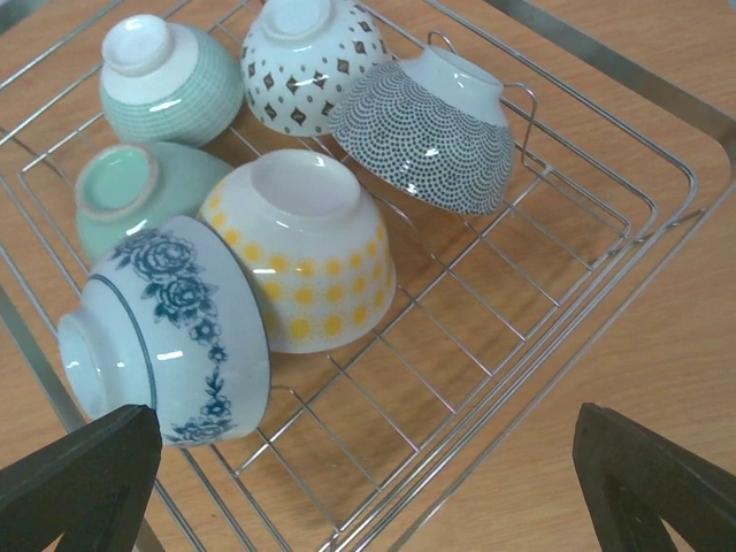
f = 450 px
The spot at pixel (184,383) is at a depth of 18.2 cm.
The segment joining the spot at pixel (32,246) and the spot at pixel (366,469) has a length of 32.1 cm.
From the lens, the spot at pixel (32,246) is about 36.7 cm away.
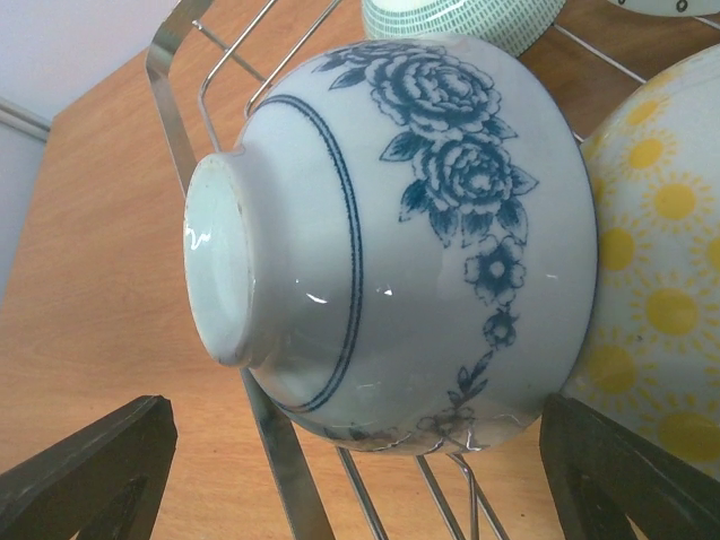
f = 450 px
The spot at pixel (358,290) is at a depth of 7.5 cm.
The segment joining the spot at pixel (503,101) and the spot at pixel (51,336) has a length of 53.7 cm.
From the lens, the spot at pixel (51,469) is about 6.2 cm away.
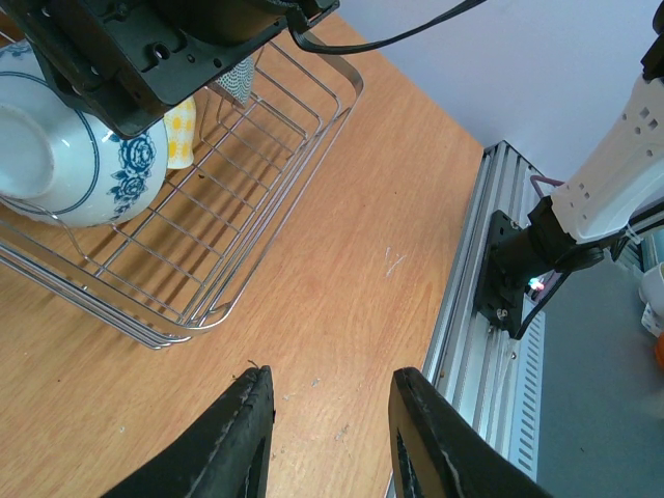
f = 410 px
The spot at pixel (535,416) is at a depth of 45.4 cm.
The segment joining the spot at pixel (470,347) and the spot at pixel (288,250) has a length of 23.6 cm.
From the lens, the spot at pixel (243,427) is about 7.1 cm away.
